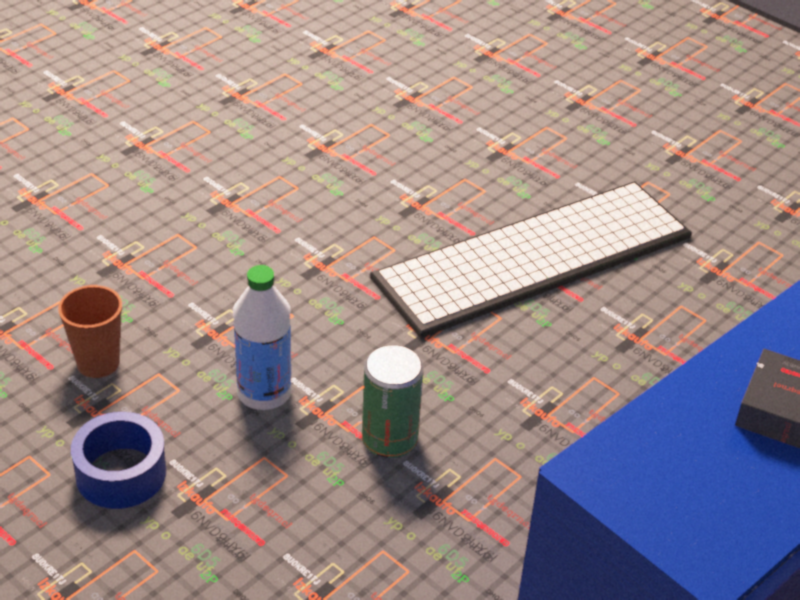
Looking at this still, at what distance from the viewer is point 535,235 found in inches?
74.28

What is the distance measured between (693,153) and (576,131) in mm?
176

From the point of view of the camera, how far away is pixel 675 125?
212.5 centimetres

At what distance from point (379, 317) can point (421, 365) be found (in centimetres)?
24.3

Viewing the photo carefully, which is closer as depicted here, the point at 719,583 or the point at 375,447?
the point at 719,583

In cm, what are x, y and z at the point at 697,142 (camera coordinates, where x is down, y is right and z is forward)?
(-23.6, 44.6, 209.4)

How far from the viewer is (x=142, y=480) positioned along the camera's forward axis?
4.973 feet

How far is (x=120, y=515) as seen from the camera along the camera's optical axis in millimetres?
1524

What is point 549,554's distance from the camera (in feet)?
3.888

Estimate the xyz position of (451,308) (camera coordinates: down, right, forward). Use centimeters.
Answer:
(1.1, 6.5, 177.1)

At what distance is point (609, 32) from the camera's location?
7.604ft

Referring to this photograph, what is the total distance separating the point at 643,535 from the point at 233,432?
2.132ft

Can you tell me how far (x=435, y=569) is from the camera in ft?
4.883

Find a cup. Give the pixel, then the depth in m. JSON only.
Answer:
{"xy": [93, 340], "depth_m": 1.625}

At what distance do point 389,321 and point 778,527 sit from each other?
0.749 meters

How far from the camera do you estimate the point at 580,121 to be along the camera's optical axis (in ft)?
6.961

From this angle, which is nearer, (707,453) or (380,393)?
(707,453)

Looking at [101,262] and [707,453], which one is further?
[101,262]
